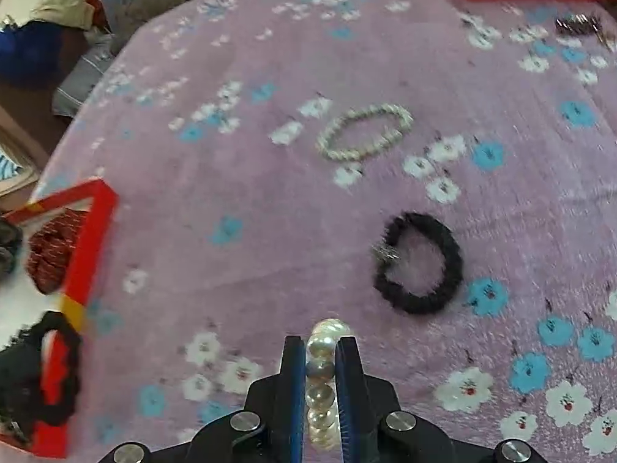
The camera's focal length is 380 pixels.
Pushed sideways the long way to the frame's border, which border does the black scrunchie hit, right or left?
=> left
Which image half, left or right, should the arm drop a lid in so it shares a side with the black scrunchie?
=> right
